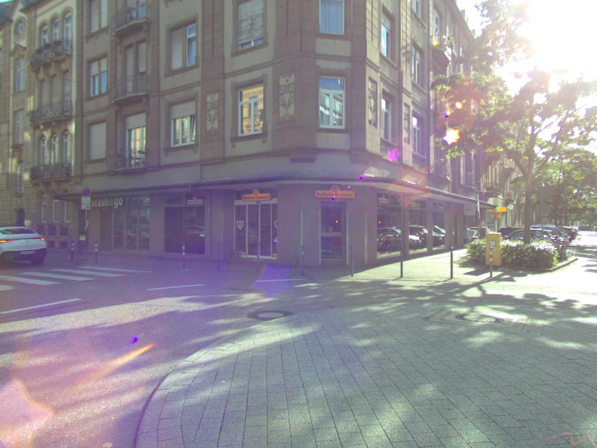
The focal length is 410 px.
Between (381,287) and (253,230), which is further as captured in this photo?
(253,230)

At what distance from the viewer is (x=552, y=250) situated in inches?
625

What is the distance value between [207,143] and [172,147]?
2.64m

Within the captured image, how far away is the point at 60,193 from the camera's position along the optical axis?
82.1 feet

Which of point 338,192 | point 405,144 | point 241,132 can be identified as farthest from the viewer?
point 405,144

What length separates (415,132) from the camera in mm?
22315

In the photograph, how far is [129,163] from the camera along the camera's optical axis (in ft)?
71.2

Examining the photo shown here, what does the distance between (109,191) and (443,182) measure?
1867cm

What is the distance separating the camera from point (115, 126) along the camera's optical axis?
71.2ft

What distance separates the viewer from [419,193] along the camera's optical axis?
19095 mm

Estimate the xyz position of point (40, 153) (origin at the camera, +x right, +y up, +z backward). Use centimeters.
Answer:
(-1677, 445, -2672)

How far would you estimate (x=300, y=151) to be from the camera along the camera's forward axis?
1508 cm

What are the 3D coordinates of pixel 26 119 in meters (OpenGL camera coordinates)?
(-18.01, 6.73, -27.15)

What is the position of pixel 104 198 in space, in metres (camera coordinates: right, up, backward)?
(-10.48, 1.37, -22.28)

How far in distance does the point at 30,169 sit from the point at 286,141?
804 inches

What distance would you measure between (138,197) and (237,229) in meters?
6.17

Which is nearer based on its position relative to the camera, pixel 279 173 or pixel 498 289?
pixel 498 289

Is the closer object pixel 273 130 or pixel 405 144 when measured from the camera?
pixel 273 130

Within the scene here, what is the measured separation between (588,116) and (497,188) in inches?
1080

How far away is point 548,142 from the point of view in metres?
16.7

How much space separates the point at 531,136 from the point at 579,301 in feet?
44.9

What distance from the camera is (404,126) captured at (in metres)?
19.1

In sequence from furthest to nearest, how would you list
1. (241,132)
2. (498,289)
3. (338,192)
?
(241,132), (338,192), (498,289)
